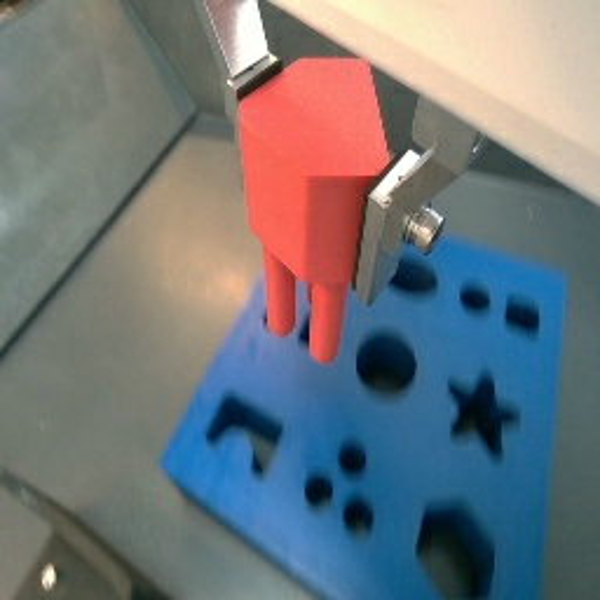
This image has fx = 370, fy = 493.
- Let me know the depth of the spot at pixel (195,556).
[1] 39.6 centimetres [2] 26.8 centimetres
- 2
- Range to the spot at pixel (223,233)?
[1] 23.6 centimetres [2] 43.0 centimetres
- 2
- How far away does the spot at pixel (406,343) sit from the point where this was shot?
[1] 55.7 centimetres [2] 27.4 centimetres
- 2
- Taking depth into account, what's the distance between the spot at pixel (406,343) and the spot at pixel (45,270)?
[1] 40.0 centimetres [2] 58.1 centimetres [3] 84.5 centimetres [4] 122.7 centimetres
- 1
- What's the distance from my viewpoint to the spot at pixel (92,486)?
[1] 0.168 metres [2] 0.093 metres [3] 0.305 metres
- 3
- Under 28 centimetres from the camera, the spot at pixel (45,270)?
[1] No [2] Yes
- 1
